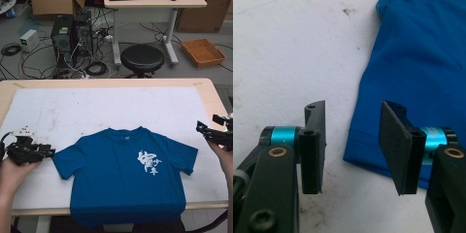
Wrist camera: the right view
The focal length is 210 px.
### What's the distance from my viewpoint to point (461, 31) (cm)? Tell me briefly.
The camera sees point (461, 31) at a depth of 21.9 cm.

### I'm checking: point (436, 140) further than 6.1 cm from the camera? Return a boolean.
true

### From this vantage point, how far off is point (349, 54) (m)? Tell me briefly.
Point (349, 54) lies at roughly 0.163 m from the camera.

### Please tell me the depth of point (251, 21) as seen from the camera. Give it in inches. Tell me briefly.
The depth of point (251, 21) is 6.0 in.

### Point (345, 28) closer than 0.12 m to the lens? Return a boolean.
false

